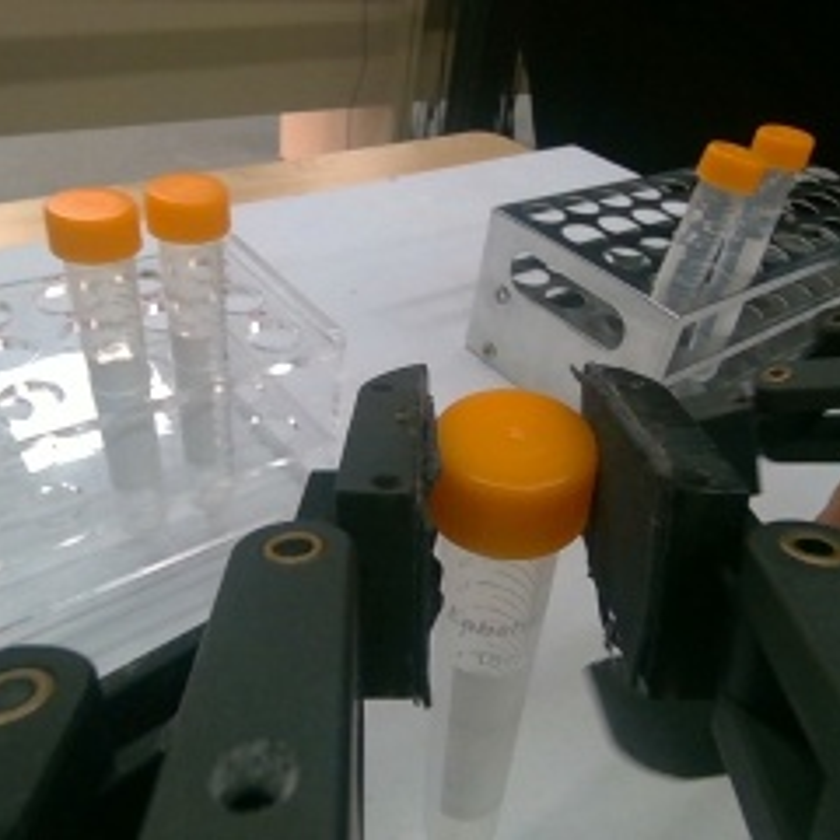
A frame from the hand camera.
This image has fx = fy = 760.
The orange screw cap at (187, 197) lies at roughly 18.8 cm from the camera.
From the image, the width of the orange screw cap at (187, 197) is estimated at 2.0 cm.
